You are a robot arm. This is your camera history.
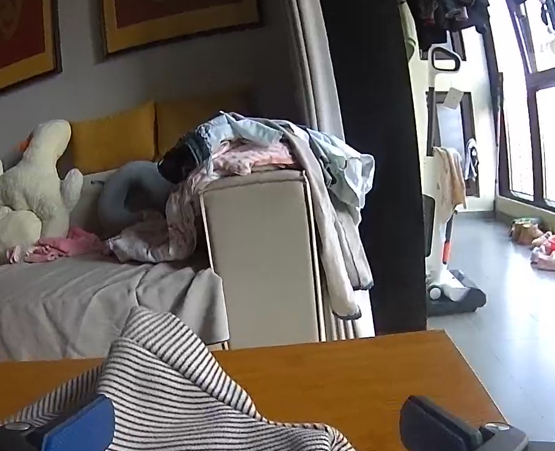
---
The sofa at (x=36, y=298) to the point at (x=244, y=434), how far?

105 cm.

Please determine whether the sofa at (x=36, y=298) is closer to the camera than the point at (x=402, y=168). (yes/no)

Yes.

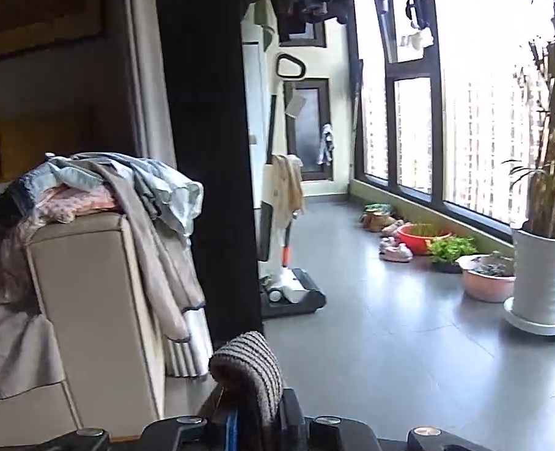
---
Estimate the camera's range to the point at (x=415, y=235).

272 cm.

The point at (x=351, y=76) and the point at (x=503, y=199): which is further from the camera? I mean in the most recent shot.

The point at (x=351, y=76).

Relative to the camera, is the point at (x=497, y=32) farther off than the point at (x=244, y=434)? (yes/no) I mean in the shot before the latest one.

Yes.

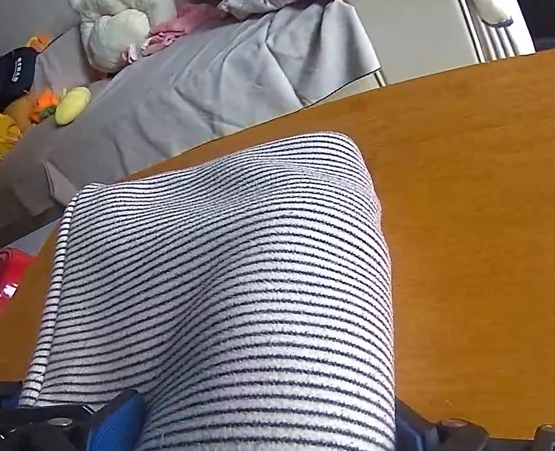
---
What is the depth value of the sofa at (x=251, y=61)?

97 cm.

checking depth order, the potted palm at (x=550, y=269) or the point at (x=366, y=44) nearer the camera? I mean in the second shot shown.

The potted palm at (x=550, y=269).

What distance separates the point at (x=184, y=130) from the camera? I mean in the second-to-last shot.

142 cm.

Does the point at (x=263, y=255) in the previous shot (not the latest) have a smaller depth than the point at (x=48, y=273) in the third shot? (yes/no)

No.

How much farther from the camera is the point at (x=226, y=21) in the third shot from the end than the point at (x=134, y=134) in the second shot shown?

42 cm.

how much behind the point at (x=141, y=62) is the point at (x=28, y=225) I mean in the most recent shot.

26 cm.

